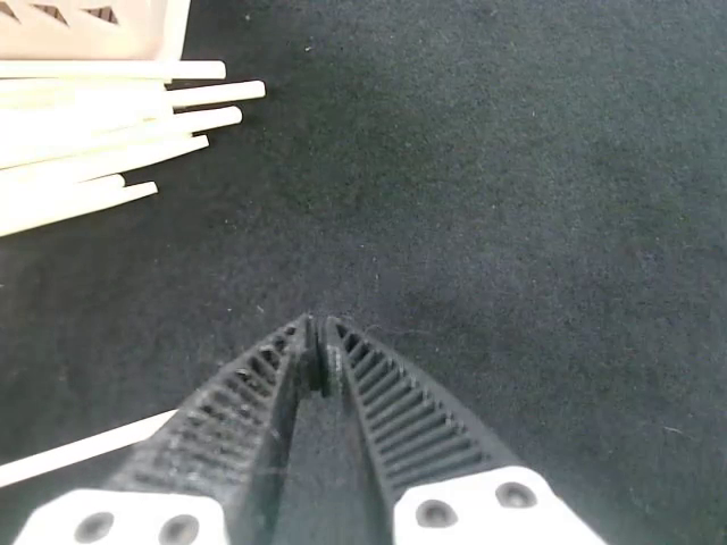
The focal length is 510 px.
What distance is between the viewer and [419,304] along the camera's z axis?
17.9cm

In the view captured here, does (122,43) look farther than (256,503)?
Yes

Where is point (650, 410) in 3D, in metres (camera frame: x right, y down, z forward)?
(0.097, 0.048, 0.172)

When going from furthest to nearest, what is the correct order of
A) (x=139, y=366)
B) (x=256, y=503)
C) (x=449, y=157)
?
1. (x=449, y=157)
2. (x=139, y=366)
3. (x=256, y=503)

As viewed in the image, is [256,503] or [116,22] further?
[116,22]

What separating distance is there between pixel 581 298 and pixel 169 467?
0.483 ft

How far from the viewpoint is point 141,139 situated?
0.186 meters

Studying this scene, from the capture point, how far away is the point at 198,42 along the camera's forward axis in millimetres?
206

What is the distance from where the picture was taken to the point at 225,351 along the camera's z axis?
0.557ft

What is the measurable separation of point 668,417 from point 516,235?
7.8cm

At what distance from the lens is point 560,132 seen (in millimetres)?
202

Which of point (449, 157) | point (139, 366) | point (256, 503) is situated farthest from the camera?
point (449, 157)

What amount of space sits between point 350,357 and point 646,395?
4.43 inches

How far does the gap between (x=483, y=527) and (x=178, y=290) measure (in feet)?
0.431

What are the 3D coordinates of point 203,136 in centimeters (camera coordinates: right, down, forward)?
(-5.7, -4.8, 19.2)

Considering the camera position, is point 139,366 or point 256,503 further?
point 139,366

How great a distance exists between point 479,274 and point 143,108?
13.4 cm

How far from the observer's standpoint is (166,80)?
193 millimetres

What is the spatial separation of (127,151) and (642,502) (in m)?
0.209

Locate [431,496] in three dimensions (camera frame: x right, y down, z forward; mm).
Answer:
(11, 35, 79)

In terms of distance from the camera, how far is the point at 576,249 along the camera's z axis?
188 millimetres

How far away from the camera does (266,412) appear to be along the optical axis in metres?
0.101

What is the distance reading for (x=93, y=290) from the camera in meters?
0.174
